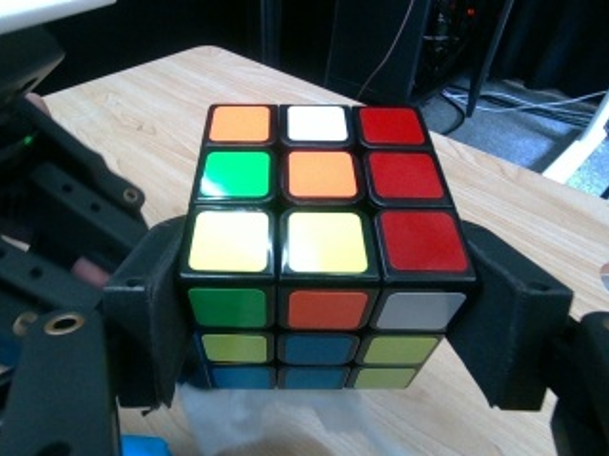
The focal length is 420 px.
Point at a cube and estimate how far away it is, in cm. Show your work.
Position in the image: (318, 236)
Opposite edges: (181, 247), (463, 247)
Size in pixels = 463 − 181 = 282 px
Physical size ≈ 5.1 cm
Distance = focal length × physical size / size in pixels = 420 × 5.1 / 282 = 7.6 cm
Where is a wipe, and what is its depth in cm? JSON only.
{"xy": [280, 420], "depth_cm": 20.2}
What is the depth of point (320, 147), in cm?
8.9
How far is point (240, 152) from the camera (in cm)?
8.8
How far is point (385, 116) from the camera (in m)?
0.10
